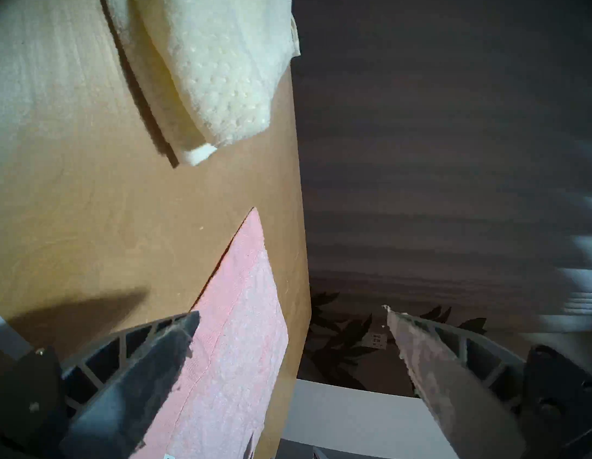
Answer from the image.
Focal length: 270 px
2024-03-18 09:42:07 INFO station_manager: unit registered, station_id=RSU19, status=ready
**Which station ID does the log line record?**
RSU19

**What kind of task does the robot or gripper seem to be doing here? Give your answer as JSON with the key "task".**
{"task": "handling or folding cloths on a table"}

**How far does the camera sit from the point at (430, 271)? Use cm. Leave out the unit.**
128.7

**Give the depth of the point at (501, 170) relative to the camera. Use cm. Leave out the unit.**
93.4

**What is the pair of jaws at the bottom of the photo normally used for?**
Gripping and picking up objects

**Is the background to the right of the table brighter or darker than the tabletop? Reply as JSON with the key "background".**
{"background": "darker"}

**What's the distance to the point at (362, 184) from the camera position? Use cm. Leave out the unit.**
111.0

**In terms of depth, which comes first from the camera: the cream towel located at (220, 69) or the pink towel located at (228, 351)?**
cream towel

